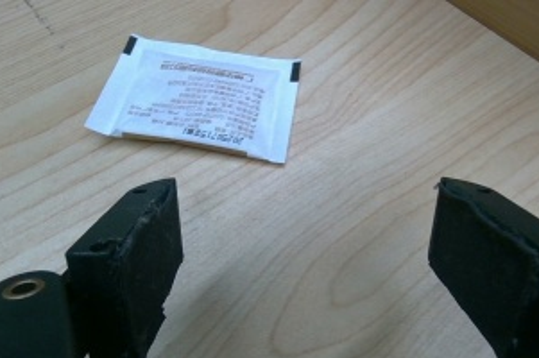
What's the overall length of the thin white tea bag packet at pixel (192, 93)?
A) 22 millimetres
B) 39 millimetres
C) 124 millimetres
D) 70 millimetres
D)
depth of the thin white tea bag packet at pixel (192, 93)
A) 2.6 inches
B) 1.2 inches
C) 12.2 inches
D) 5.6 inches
D)
